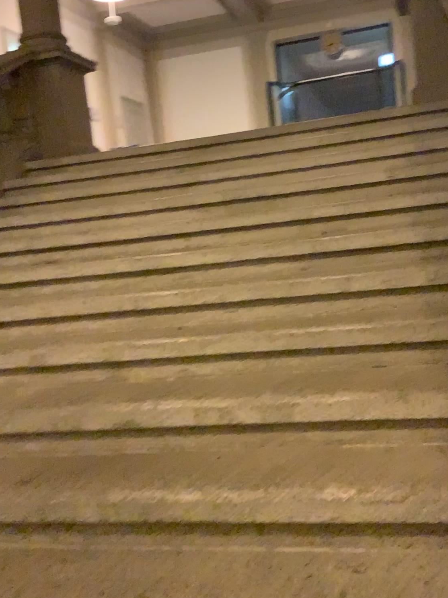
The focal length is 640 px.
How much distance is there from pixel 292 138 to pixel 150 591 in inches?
129

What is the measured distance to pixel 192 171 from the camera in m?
4.16

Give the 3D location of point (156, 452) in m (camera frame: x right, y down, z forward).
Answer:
(-0.21, 0.48, 2.06)

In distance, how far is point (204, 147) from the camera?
4.55 meters

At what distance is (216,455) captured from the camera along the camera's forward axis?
1.98 m

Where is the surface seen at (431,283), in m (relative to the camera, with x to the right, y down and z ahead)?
(0.82, -0.06, 2.50)

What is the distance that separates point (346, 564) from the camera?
159 centimetres

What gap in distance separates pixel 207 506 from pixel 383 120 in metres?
3.13

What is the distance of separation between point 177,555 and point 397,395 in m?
0.78

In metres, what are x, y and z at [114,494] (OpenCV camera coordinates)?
(-0.32, 0.56, 1.90)

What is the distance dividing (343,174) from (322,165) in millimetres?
242

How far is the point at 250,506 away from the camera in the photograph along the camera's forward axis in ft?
5.70

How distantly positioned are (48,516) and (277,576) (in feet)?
2.36

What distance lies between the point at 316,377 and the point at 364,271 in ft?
2.28

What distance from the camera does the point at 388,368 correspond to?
2.16m

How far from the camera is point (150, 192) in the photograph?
400 cm

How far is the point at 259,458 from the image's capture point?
1.92 metres

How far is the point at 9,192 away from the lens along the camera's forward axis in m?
4.46
